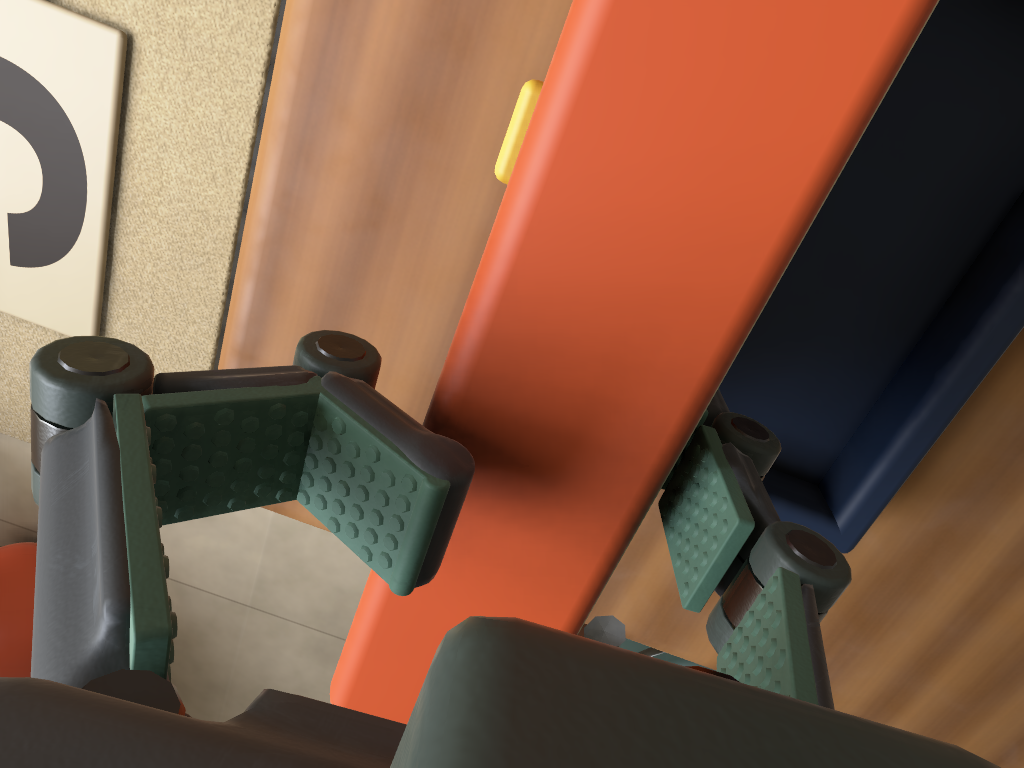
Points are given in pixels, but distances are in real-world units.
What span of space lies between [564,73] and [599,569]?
0.096 metres

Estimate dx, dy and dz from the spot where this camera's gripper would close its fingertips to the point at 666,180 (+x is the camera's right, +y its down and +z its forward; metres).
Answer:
(0.020, -0.031, -0.064)

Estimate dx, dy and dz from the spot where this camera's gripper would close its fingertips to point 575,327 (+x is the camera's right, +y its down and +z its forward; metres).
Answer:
(0.006, -0.008, -0.052)

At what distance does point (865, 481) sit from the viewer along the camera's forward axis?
12.60 inches

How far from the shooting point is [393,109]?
0.316 metres

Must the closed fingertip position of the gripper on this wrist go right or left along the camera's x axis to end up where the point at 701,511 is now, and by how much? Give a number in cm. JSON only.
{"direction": "right", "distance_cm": 3.3}

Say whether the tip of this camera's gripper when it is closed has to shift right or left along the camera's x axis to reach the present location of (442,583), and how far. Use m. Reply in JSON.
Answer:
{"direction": "left", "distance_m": 0.020}

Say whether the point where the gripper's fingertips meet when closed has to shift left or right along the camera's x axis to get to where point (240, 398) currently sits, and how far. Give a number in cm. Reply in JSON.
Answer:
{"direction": "left", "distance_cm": 4.7}

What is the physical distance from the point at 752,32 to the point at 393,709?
161 millimetres

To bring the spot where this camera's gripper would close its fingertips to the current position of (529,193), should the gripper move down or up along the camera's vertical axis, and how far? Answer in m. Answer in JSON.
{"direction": "up", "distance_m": 0.030}

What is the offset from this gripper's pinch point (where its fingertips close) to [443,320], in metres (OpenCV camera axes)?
(-0.041, -0.032, 0.186)

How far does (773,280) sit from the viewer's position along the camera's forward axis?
11.5cm

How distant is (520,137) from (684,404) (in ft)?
0.553

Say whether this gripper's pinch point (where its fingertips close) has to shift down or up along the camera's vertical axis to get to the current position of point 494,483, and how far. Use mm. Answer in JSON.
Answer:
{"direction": "down", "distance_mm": 22}

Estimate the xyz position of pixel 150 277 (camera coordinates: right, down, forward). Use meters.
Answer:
(-0.653, -0.192, 1.225)

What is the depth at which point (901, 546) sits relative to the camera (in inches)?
15.27

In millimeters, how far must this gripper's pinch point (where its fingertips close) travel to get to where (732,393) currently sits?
198

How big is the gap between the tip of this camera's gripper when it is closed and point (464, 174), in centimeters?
18.4

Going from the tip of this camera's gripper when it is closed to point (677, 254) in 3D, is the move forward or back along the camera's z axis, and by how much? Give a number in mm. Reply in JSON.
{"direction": "back", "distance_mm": 59}

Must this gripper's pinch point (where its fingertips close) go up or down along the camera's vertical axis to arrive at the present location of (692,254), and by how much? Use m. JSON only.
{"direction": "up", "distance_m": 0.020}
